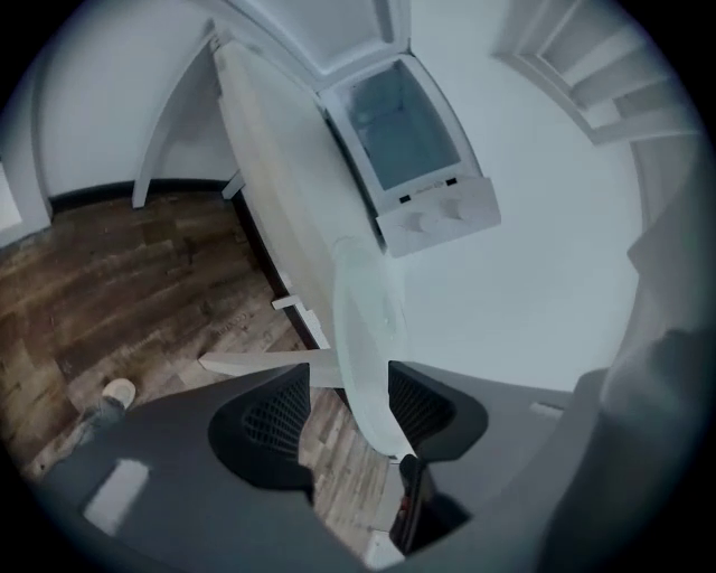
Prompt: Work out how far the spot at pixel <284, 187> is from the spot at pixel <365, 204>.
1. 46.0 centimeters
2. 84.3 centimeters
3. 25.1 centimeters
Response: 3.

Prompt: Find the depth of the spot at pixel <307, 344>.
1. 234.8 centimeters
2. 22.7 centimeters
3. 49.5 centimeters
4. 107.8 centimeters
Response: 4.

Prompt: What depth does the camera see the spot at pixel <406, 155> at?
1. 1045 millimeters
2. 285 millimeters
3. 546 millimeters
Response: 2.

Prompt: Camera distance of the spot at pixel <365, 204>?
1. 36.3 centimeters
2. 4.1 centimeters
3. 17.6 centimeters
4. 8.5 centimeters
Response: 1.

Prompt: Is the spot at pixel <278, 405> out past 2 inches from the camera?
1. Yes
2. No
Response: 1.

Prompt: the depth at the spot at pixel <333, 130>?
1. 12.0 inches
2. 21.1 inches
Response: 1.

